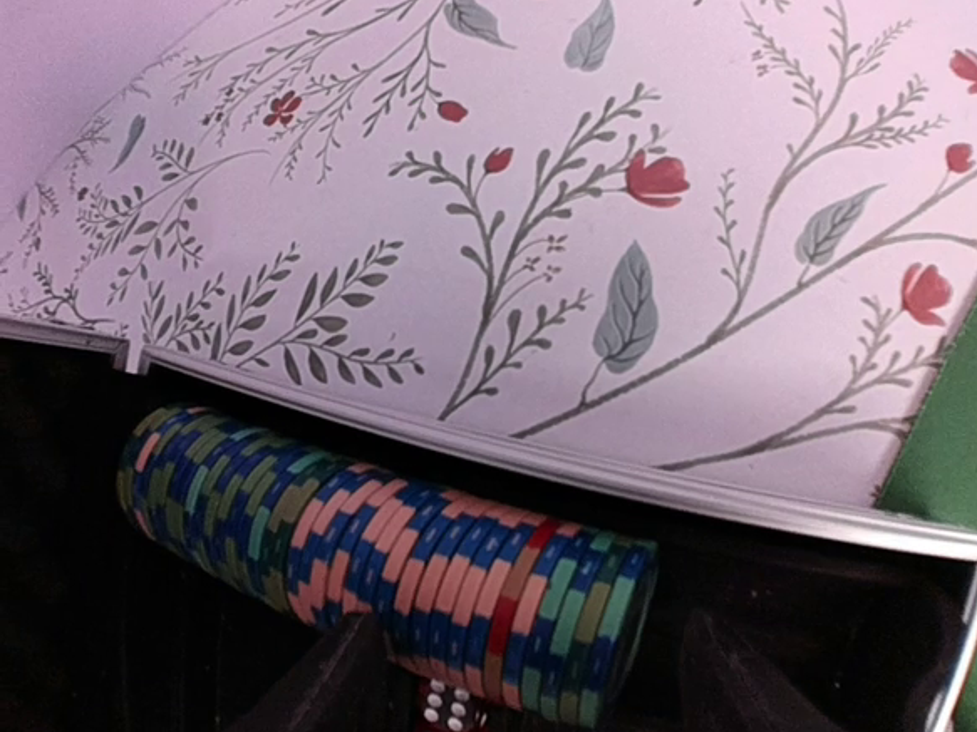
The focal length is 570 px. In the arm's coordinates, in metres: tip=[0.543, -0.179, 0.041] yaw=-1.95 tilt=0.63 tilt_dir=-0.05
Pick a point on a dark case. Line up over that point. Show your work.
Dark case: pixel (708, 506)
Spot straight below the gripper: (533, 640)
Offset right in the picture ≈ 0.030 m
Offset up in the picture ≈ 0.025 m
Picture right, in the arm's axes = (cos(yaw), sin(yaw)) = (cos(-1.95), sin(-1.95)) = (-0.370, -0.929)
Picture up, in the arm's axes = (-sin(yaw), cos(yaw)) = (0.929, -0.370)
Move = offset right × picture right + offset up × picture up = 0.030 × (-0.370, -0.929) + 0.025 × (0.929, -0.370) = (0.012, -0.037) m
Target = tip + move = (0.543, -0.179) + (0.012, -0.037) = (0.555, -0.216) m
Distance to move = √(0.012² + (-0.037)²) = 0.039 m
Lined up before moving (within 0.02 m)? 0.039 ≥ 0.02, so no
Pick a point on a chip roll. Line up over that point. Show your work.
Chip roll: pixel (386, 551)
Spot straight below the gripper: (533, 640)
Offset right in the picture ≈ -0.025 m
Offset up in the picture ≈ 0.017 m
Picture right, in the arm's axes = (cos(yaw), sin(yaw)) = (cos(-1.95), sin(-1.95)) = (-0.370, -0.929)
Picture up, in the arm's axes = (-sin(yaw), cos(yaw)) = (0.929, -0.370)
Move = offset right × picture right + offset up × picture up = -0.025 × (-0.370, -0.929) + 0.017 × (0.929, -0.370) = (0.025, 0.017) m
Target = tip + move = (0.543, -0.179) + (0.025, 0.017) = (0.568, -0.162) m
Distance to move = √(0.025² + 0.017²) = 0.030 m
Lined up before moving (within 0.02 m)? 0.030 ≥ 0.02, so no
